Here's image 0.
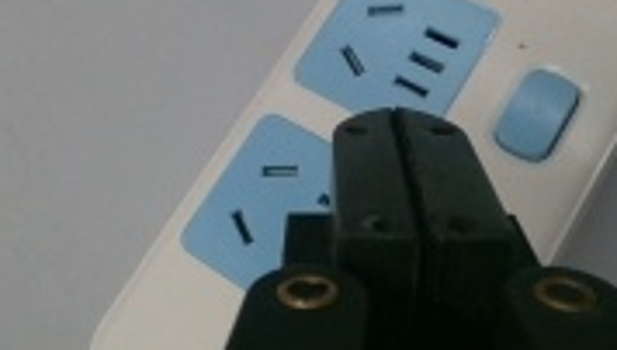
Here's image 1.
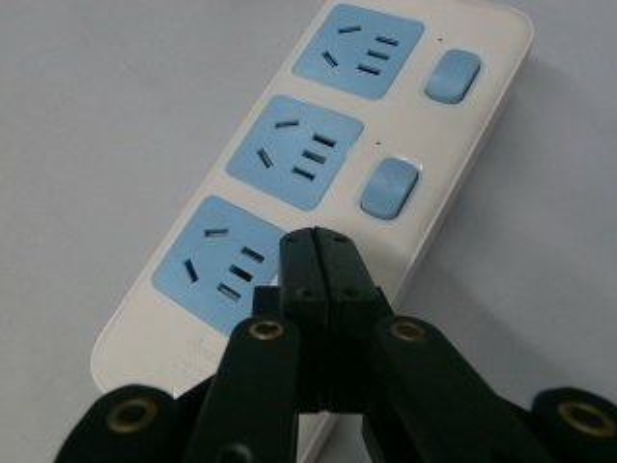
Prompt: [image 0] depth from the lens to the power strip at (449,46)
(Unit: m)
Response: 0.155 m

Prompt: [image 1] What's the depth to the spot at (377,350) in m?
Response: 0.069 m

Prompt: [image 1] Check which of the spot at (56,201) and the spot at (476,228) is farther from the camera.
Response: the spot at (56,201)

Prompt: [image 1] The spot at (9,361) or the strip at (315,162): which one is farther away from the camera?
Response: the spot at (9,361)

